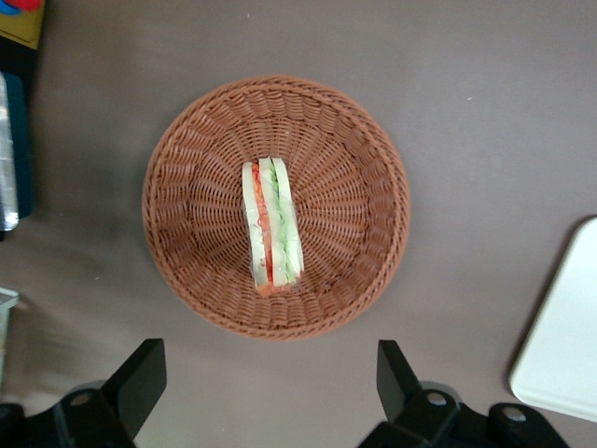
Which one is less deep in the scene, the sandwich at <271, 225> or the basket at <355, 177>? the sandwich
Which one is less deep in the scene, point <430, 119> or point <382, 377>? point <382, 377>
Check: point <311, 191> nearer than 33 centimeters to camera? no
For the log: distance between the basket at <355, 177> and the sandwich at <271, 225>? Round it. about 13 centimeters
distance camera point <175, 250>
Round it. about 43 centimeters
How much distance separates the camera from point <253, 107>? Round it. about 40 centimeters
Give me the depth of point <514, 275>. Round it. about 45 centimeters
